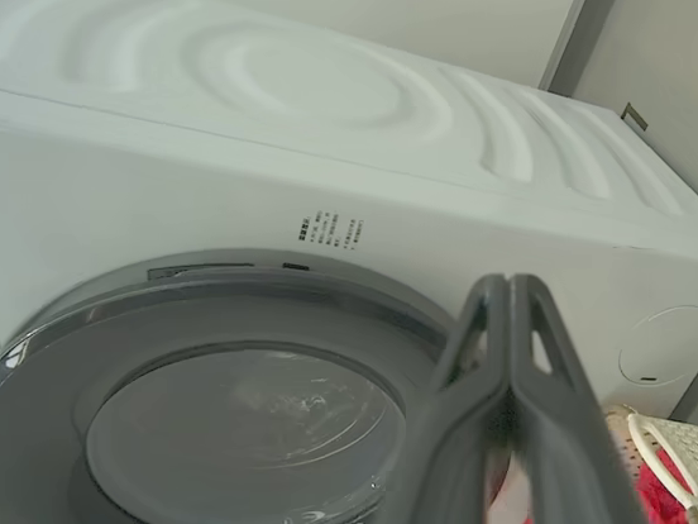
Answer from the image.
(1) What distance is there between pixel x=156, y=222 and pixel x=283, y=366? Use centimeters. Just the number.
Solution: 18
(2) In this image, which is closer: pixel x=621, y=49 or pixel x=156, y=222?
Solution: pixel x=156, y=222
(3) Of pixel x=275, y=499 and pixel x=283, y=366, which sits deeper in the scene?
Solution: pixel x=275, y=499
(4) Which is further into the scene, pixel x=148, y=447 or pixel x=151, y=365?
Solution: pixel x=148, y=447
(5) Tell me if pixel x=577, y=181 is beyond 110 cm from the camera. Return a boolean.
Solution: false
